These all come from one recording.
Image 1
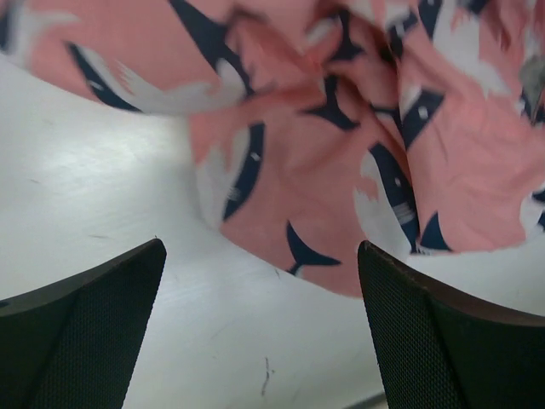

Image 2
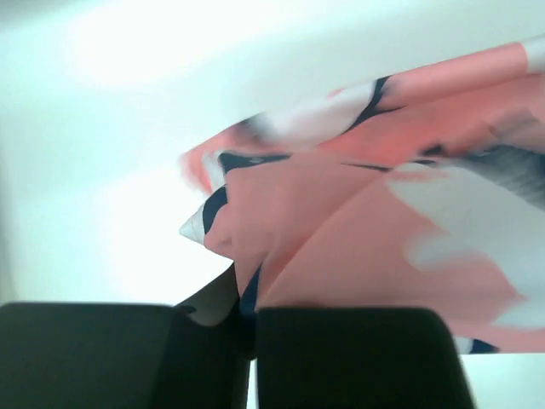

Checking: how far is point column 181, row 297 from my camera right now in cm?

The camera is 38.8 cm from point column 181, row 297.

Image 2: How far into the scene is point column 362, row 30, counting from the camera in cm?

Point column 362, row 30 sits about 40.6 cm away.

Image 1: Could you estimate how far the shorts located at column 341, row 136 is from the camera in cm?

Maybe 22.4 cm.

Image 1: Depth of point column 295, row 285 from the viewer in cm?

Close to 29.7 cm.

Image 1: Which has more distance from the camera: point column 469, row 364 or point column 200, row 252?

Point column 200, row 252, it's more distant.

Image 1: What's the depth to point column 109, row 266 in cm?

It's roughly 10.8 cm from the lens.

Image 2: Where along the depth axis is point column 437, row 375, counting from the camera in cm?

3.0 cm or so.

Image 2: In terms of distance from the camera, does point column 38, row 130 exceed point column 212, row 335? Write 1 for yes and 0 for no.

1

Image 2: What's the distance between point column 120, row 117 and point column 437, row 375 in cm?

They're about 44.0 cm apart.

